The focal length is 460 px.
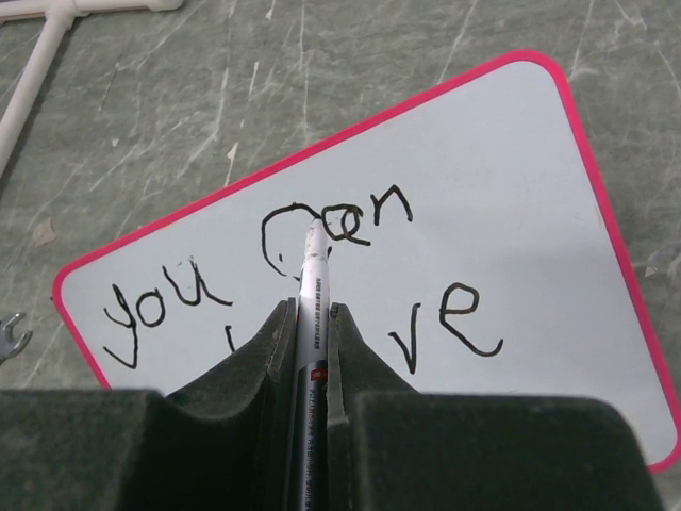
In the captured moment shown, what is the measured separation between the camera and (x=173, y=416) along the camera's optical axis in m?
0.043

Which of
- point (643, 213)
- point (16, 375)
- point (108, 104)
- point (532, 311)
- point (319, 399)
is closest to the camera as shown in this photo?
point (319, 399)

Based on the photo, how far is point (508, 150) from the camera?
0.262 meters

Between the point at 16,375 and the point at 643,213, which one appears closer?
the point at 643,213

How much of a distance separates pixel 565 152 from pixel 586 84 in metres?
0.219

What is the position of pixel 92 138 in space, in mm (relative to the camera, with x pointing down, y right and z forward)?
(-152, -325, 593)

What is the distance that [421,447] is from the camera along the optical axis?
0.107ft

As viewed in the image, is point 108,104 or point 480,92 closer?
point 480,92

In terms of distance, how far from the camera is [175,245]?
0.965ft

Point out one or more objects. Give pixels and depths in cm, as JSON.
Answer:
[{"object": "marker", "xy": [311, 272], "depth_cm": 15.5}, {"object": "whiteboard", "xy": [512, 160], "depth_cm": 26.3}]

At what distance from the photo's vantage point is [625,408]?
289 millimetres

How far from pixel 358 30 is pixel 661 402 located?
0.456 meters

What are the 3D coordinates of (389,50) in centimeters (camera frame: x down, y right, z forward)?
(-22.3, 5.3, 50.0)

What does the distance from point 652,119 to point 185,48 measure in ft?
1.750

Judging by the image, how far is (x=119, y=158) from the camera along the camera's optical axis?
22.34 inches

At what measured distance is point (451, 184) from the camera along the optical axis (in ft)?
0.884

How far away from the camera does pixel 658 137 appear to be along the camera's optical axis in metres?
0.393

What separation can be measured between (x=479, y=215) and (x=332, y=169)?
90 mm
